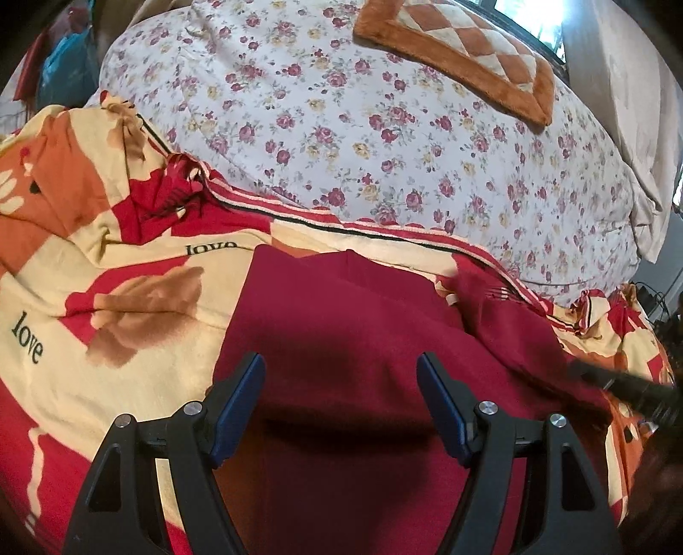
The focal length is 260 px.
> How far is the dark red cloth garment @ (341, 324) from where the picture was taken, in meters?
0.185m
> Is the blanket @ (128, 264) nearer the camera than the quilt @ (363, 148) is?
yes
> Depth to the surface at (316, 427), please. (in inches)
4.8in
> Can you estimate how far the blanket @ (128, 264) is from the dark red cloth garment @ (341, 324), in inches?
8.6in
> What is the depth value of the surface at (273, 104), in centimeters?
31.7cm
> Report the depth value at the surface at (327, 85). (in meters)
0.318m
